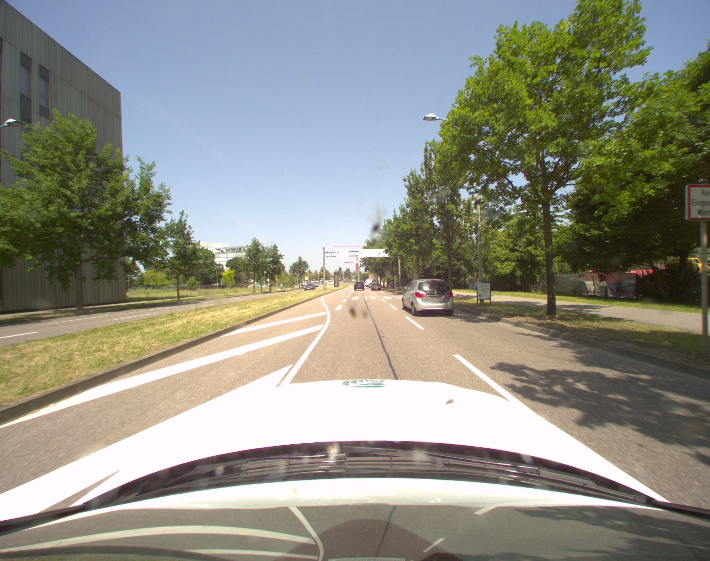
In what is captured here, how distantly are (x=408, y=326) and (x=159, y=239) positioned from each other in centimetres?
2381

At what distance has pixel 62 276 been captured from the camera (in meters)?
20.4

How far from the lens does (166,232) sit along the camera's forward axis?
23.2 meters

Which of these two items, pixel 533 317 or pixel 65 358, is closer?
pixel 65 358

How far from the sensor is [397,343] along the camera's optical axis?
6.51 metres

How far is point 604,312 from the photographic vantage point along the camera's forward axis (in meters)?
9.58

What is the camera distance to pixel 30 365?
15.1 feet

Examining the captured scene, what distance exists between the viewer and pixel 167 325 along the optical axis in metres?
8.81

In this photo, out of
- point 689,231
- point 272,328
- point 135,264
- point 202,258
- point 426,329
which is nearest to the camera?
point 426,329

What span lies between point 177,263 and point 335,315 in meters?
24.2

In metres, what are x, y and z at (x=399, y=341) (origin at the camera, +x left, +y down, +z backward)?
(-0.97, 1.54, -6.60)

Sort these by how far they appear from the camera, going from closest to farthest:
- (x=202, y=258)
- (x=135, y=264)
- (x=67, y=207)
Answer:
(x=67, y=207), (x=135, y=264), (x=202, y=258)

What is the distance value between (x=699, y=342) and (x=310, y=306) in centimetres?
1498

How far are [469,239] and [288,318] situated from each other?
1352 cm

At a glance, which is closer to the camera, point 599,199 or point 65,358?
point 65,358

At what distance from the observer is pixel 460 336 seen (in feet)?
23.5

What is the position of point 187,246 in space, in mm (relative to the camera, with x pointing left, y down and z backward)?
(19145, -3544, -29489)

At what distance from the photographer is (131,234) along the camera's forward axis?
1970 centimetres

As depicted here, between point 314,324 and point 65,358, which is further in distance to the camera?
point 314,324

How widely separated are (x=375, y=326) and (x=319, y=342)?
2.64m

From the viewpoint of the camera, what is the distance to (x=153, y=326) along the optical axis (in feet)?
28.7

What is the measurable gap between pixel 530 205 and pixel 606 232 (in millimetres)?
10811

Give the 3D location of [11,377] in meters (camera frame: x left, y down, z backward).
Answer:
(5.32, 1.48, -4.06)
